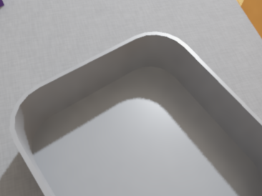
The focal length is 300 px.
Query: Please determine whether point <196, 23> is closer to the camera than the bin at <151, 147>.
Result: No
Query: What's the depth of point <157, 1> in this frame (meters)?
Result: The camera is 0.633 m from point <157, 1>.
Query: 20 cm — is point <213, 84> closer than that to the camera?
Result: No
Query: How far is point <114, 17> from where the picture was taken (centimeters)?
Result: It's 60.3 cm away.
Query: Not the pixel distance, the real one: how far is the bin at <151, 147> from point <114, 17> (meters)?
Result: Around 0.285 m.
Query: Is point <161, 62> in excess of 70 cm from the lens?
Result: No
